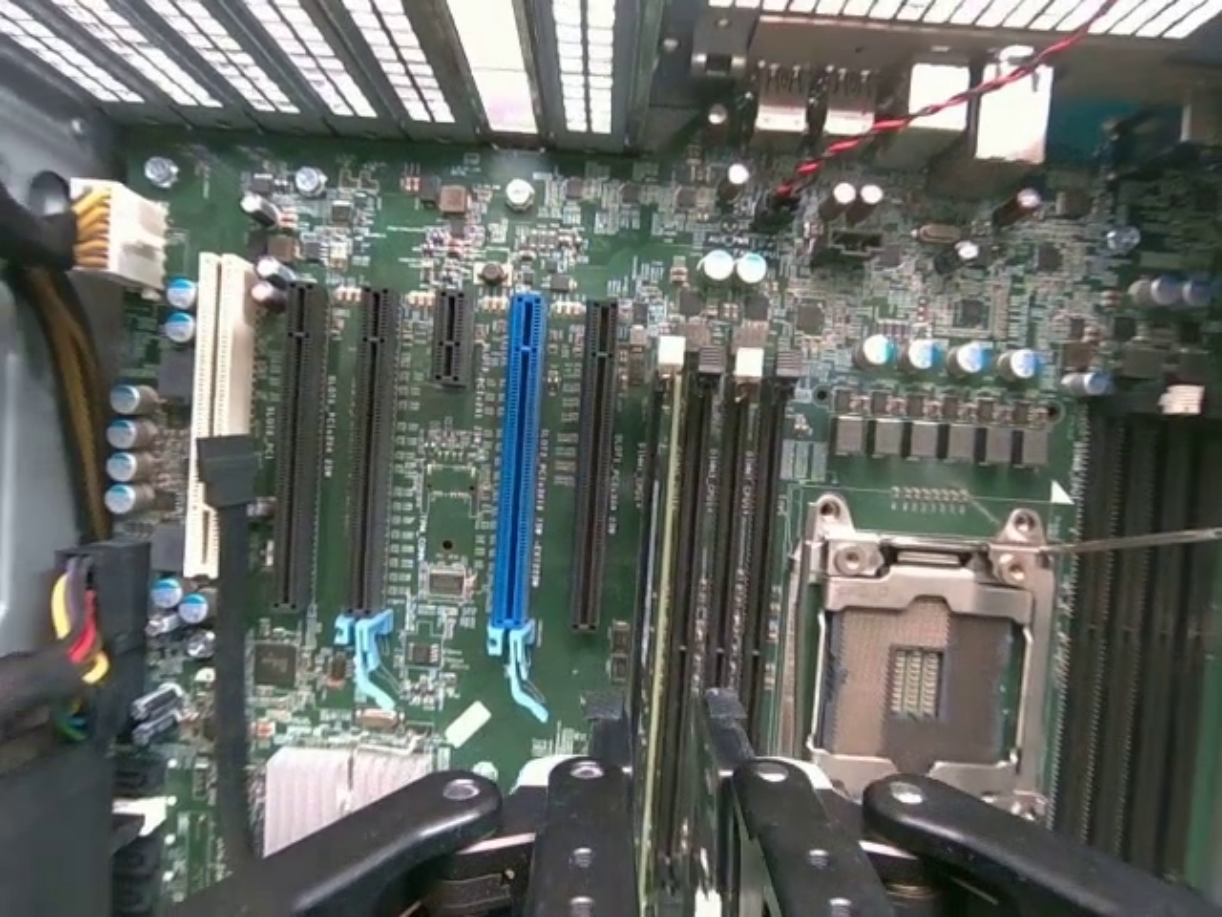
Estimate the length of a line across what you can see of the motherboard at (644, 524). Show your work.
Actual size ~ 27.0 cm
Edges: (117, 513), (1075, 534)
Size in pixels = sqrt((1075 - 117)**2 + (534 - 513)**2) = 958 px
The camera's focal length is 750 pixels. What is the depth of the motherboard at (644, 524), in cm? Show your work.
Depth = focal length * actual size / size in pixels = 750 * 27.0 / 958 = 21.1 cm
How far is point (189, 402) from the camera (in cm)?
21.1
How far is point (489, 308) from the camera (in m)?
0.211
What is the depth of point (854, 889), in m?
0.076
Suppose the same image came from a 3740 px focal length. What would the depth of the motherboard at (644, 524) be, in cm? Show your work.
Depth = focal length * actual size / size in pixels = 3740 * 27.0 / 958 = 105.4 cm
